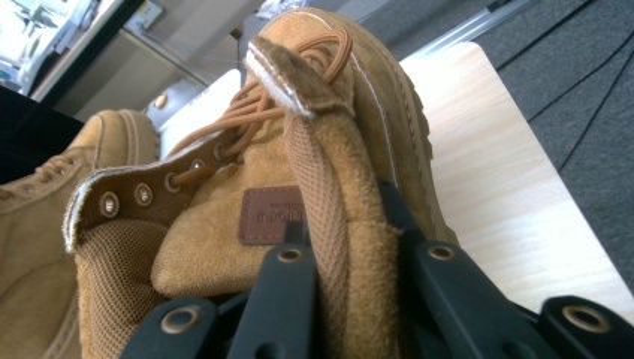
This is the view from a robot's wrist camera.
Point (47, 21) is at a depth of 169 cm.
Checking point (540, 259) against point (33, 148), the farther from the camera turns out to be point (33, 148).
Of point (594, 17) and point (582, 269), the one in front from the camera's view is point (582, 269).
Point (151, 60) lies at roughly 165 cm from the camera.
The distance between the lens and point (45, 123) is 127 cm.
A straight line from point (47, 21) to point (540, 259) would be 231 cm long.
